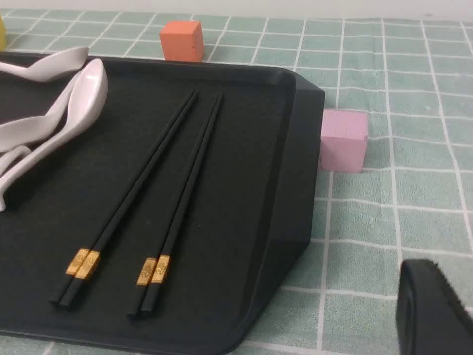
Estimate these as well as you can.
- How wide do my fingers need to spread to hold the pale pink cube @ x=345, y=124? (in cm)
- Looks like 3.4 cm.
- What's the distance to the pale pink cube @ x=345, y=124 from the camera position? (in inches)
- 13.5 in or so.
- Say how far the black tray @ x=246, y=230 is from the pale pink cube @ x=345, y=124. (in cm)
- Straight line: 11.2 cm.
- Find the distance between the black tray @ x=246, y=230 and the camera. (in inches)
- Around 12.1 in.
